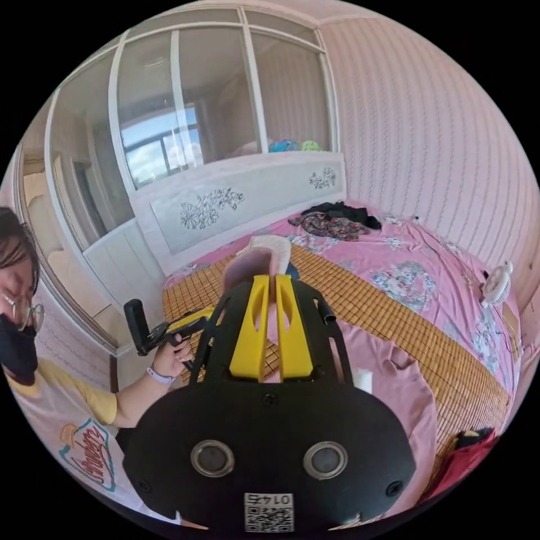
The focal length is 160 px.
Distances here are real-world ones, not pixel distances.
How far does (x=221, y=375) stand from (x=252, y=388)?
1.6cm

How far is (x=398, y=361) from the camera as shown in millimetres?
376

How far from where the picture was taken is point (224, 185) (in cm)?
85.6

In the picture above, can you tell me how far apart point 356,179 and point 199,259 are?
64.30 inches

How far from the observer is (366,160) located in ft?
3.60

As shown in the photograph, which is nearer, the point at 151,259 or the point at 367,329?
the point at 367,329

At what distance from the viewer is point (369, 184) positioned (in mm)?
1224

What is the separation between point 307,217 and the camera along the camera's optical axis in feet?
3.65

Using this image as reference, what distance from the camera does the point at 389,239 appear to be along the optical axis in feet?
2.94

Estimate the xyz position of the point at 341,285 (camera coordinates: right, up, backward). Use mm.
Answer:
(314, -48, -667)

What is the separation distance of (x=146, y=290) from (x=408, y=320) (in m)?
1.54

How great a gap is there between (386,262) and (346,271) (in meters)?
0.28

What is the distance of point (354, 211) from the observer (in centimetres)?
112.9

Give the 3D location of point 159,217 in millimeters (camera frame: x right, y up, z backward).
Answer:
(-636, 322, -729)

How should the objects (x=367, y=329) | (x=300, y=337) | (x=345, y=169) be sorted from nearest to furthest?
1. (x=300, y=337)
2. (x=367, y=329)
3. (x=345, y=169)

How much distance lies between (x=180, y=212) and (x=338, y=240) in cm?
97.3

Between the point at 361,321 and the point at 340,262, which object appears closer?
the point at 361,321

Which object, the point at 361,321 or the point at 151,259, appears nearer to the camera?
the point at 361,321

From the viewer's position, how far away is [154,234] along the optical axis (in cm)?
74.8

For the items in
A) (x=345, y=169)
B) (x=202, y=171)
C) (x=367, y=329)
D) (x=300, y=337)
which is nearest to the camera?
(x=300, y=337)

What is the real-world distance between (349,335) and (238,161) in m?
1.09

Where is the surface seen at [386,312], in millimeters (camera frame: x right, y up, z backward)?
(465, -153, -527)

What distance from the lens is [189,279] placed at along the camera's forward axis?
0.85m
